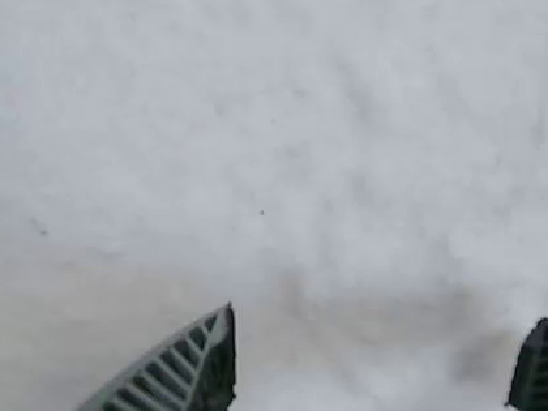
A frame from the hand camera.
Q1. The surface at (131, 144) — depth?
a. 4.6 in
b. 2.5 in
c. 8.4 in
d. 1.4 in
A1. a

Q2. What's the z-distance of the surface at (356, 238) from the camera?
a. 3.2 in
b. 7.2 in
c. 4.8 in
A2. c

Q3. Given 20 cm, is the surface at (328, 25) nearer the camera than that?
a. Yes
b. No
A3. a

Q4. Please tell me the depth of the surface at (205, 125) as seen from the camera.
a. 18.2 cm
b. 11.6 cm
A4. b

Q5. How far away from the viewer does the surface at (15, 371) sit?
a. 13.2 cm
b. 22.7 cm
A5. a

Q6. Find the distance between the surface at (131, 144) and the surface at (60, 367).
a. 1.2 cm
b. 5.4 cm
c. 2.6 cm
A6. b

